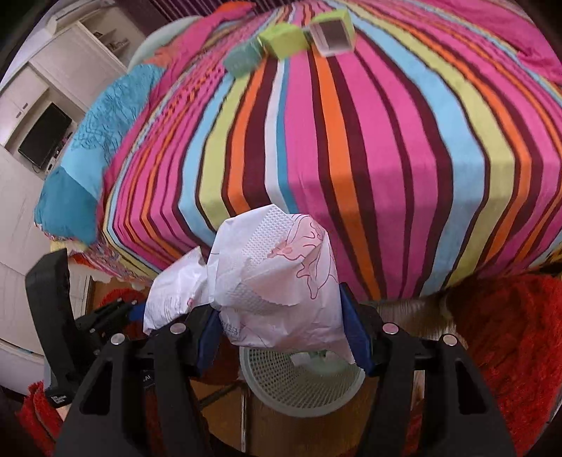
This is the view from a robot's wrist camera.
> How far is the pink drawing @ (x=305, y=241) away from the point at (x=277, y=140) (centimetres)? No need to be exact. Return JSON.
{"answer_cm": 12}
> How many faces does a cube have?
A cube has six faces.
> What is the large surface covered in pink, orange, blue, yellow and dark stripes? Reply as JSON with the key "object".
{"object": "bed"}
> How far does the pink drawing @ (x=305, y=241) lie from the point of view of this shot (centimetres)? No need to be exact. Return JSON.
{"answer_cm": 10}
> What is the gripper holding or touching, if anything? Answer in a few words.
A crumpled white tissue or wrapper
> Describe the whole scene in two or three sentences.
A black gripper is working beside a bed with a brightly striped cover, with something white and crumpled between its fingers. A round white container sits on the floor below, and there is shaggy red material on the floor at the right. Blue pillows and pale furniture can be seen toward the upper left.
